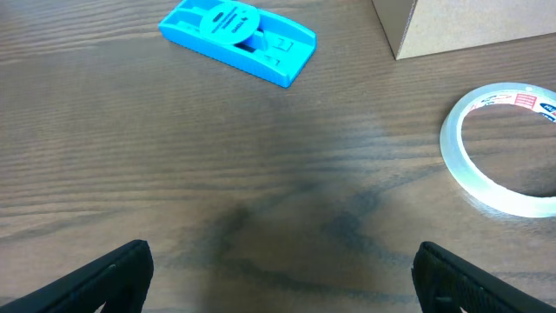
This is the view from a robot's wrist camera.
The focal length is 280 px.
[request] Determine the axial distance between the fingertips and the box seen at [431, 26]. In m, please.
[reply] That'd be 0.163 m.
[request] I need to line up with the box. How far sideways? In m, please.
[reply] 0.115 m right, roughly.
[request] Do I correct left or right to get aligned with the blue case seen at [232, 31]?
[reply] Left, I think.
[request] How far in front of the tool tip does the blue case sit along the approach axis, ignoring sideways offset? In m, please.
[reply] It's 0.187 m.
[request] In the wrist cam, what up/down offset separates the end effector's pointing axis from the box? In m, please.
[reply] Should be 0.067 m up.
